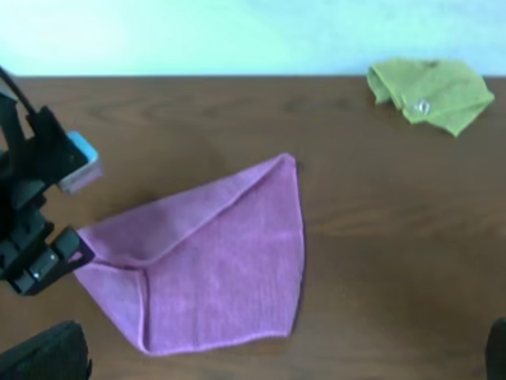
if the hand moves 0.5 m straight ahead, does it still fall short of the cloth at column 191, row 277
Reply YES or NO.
NO
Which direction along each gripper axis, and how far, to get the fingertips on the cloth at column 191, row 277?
Left: 112 mm, down: 228 mm and forward: 351 mm
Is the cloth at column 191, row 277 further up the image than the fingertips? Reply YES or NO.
YES
